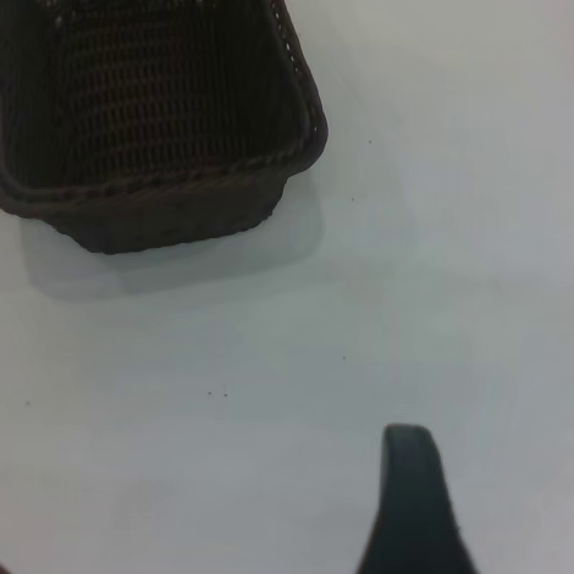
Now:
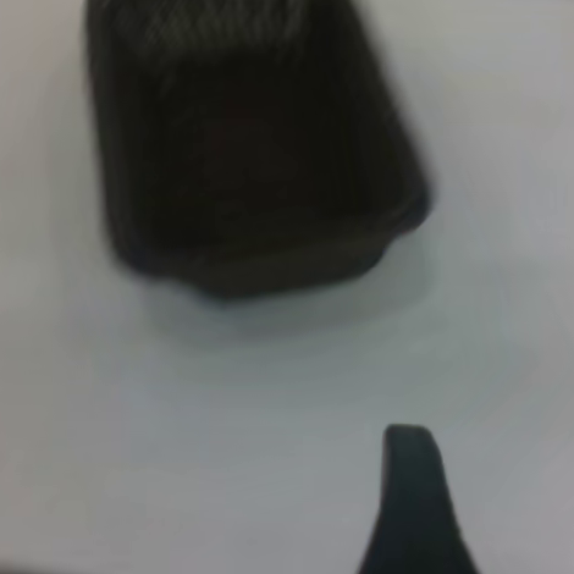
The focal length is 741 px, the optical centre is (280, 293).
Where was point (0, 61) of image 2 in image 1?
out of view
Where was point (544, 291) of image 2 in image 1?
[419, 253]
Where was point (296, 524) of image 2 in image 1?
[174, 480]
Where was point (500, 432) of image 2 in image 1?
[377, 385]
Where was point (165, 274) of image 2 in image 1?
[36, 218]
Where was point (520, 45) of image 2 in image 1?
[400, 26]
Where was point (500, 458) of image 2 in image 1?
[377, 409]
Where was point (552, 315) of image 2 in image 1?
[427, 275]
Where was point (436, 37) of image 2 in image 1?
[320, 14]
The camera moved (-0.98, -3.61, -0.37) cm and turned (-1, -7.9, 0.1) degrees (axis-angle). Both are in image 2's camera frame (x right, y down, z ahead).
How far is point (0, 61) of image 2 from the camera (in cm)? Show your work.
Match in image 1: out of view, so can't triangulate
Depth by eye ≈ 65.0 cm
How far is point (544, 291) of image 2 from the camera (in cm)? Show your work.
Match in image 1: (419, 253)
Lens distortion: small
Corrected for the turn = (419, 253) rotated by (1, 7.9, -0.1) degrees = (528, 238)
Disparity in y = 238 − 291 = -53 px
Pixels from centre = 238 − 293 = -55 px
Depth = (focal length × move down − pixels from centre × move ahead) ÷ disparity = (741 × (-3.61) − (-55) × (-0.37)) ÷ (-53) = (-2675.01 − 20.35) ÷ (-53) = -2695.36 ÷ (-53) = 50.9 cm
